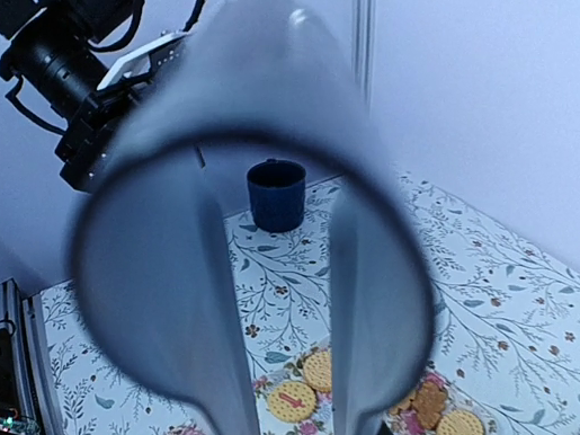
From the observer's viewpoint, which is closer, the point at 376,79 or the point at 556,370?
the point at 556,370

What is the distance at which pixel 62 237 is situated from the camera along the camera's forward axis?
0.535m

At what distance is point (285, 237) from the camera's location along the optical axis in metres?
0.587

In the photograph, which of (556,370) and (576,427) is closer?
(576,427)

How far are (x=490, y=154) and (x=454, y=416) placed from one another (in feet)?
1.441

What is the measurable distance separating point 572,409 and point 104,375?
535 mm

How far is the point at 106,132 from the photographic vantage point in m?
0.242

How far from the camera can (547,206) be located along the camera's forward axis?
519 mm

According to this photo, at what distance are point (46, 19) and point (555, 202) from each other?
687 mm

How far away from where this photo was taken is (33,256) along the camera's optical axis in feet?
1.702

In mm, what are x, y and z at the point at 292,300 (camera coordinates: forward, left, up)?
(480, -3, -105)

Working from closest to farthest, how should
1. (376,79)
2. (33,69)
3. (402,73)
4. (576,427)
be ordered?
(33,69)
(576,427)
(402,73)
(376,79)

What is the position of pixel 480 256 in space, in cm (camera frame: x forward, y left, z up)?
(53.3, -28.9, -5.7)

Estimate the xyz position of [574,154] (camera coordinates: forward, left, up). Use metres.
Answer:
(0.452, -0.418, 0.096)

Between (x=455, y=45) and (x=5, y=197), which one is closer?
(x=5, y=197)

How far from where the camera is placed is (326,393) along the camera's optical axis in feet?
1.189

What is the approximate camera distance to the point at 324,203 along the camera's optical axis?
0.665 m

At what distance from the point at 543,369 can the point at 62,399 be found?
1.831ft

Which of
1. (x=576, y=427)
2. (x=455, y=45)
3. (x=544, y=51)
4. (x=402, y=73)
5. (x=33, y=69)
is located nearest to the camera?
(x=33, y=69)

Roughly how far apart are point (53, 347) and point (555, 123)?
30.02 inches

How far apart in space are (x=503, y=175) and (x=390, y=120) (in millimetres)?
264

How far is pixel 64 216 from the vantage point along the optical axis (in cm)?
52.5

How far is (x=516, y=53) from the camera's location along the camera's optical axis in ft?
1.561
